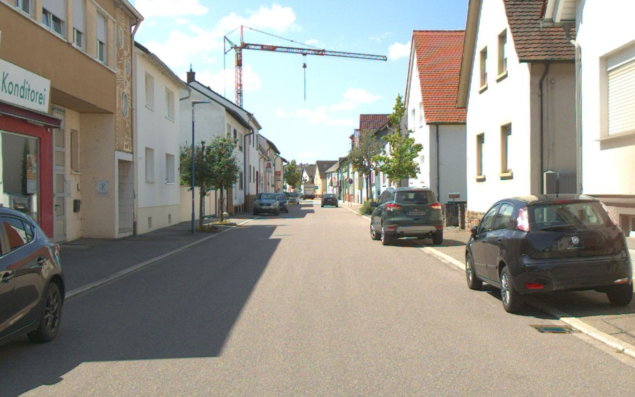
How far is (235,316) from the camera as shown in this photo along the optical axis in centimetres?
955

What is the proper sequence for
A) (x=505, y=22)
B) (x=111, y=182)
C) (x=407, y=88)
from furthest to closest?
1. (x=407, y=88)
2. (x=111, y=182)
3. (x=505, y=22)

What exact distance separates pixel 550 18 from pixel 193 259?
9648 mm

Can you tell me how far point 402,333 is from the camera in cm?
844

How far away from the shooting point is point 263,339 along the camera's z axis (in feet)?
26.3

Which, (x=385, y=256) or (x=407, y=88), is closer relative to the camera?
(x=385, y=256)

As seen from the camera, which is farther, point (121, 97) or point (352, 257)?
point (121, 97)

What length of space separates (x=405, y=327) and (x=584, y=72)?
843 cm

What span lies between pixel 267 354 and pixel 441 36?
3638cm

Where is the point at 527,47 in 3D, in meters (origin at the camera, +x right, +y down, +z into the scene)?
(5.41, -3.71, 19.44)

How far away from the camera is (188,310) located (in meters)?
10.3

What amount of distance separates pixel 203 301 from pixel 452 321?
373 cm

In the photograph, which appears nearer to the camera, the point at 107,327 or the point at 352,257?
the point at 107,327

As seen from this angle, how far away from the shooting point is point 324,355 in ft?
23.9

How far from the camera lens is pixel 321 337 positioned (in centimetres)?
812

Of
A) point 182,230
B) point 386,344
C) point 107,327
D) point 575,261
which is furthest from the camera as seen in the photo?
point 182,230

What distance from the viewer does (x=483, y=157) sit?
85.5 feet

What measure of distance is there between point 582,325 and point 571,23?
8715 mm

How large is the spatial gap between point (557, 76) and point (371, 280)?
8.99 m

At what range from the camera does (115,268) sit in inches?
629

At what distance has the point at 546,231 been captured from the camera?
978cm

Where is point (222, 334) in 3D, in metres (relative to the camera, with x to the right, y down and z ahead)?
(-1.06, 1.44, 8.44)

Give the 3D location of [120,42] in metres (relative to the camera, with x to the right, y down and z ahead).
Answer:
(-6.72, -5.09, 25.82)
